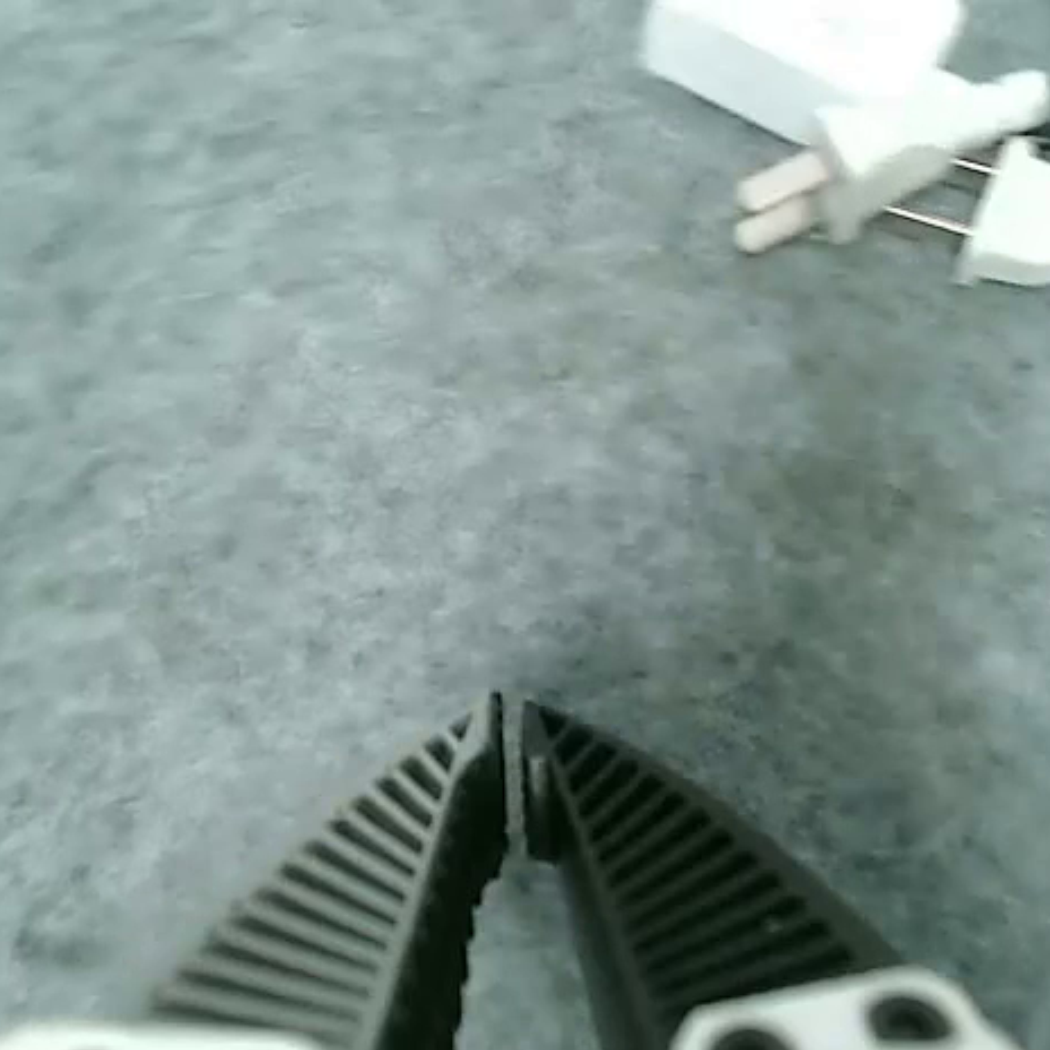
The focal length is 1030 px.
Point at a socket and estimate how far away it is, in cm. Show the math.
Location: (793, 46)
Edge pixels: (652, 72), (924, 72)
Span in pixels = 924 - 652 = 272 px
Actual span: about 4.1 cm
Distance = focal length * actual span / span in pixels = 1030 * 4.1 / 272 = 15.5 cm
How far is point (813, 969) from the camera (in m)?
0.084
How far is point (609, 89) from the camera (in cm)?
16.0
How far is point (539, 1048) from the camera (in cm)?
13.3
